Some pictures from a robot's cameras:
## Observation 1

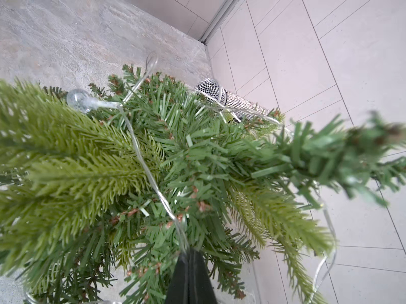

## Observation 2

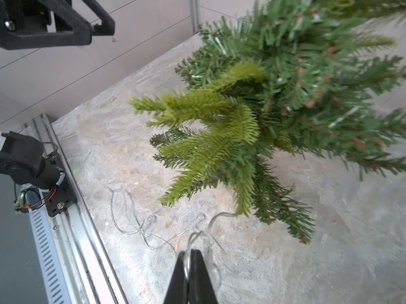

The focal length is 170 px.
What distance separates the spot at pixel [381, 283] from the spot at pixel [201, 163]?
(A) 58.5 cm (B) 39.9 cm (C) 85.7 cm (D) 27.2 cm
(B) 39.9 cm
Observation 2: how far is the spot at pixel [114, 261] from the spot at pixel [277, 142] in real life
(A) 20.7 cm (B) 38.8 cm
(B) 38.8 cm
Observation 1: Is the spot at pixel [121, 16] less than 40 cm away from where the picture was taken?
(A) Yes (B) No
(B) No
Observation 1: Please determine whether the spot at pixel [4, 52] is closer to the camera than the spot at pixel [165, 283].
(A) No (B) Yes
(A) No
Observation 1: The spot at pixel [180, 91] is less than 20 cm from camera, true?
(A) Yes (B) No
(A) Yes
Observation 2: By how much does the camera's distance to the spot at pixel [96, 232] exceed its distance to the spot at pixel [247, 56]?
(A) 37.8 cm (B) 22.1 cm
(B) 22.1 cm
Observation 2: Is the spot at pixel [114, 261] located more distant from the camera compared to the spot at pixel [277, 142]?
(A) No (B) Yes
(B) Yes
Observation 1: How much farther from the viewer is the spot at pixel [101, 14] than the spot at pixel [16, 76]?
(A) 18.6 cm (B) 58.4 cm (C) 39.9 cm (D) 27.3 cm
(A) 18.6 cm
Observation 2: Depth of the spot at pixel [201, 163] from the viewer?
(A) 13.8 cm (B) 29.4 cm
(A) 13.8 cm
